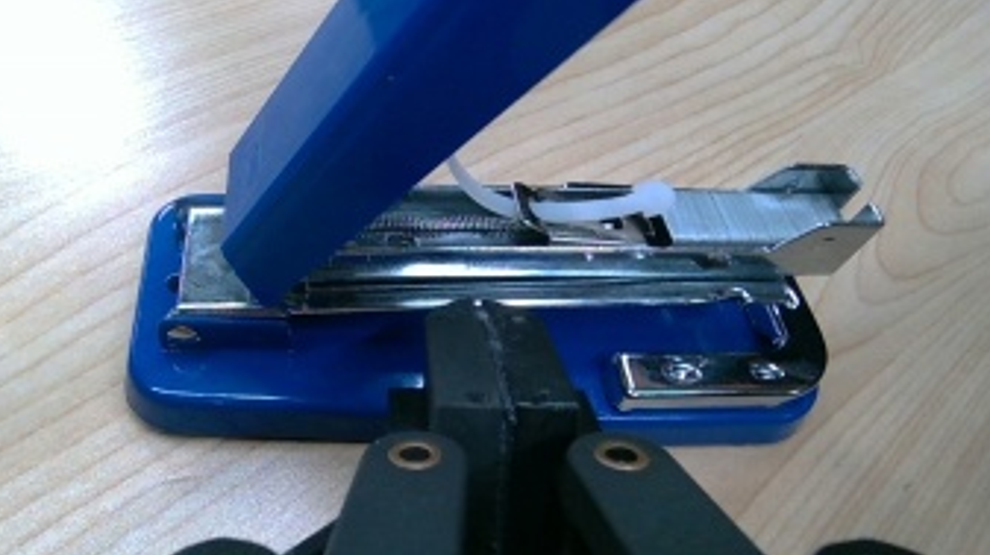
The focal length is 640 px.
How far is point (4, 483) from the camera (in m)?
0.10
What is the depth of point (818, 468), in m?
0.13
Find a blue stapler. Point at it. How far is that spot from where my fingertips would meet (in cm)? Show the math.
Where the fingertips would meet: pixel (471, 358), depth ≈ 11.2 cm
Blue stapler: pixel (304, 265), depth ≈ 9.2 cm
Forward = object depth - fingertip depth = 9.2 - 11.2 = -2.0 cm
Right of the fingertips ≈ -2.6 cm
Down from the fingertips ≈ -1.4 cm
Distance = sqrt(forward^2 + right^2 + down^2) = sqrt((-2.0)^2 + (-2.6)^2 + (-1.4)^2) = 3.6 cm
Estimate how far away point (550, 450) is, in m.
0.06
